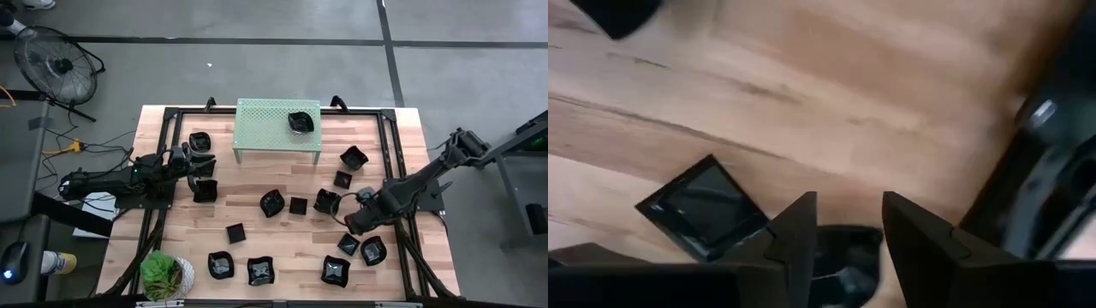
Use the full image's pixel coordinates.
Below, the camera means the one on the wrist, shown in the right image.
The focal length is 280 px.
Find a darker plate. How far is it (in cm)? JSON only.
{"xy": [842, 251], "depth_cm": 20.9}
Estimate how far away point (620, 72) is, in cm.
15.8
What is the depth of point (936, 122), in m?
0.18
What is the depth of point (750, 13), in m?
0.15
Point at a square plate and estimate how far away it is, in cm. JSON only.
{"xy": [706, 205], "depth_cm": 18.5}
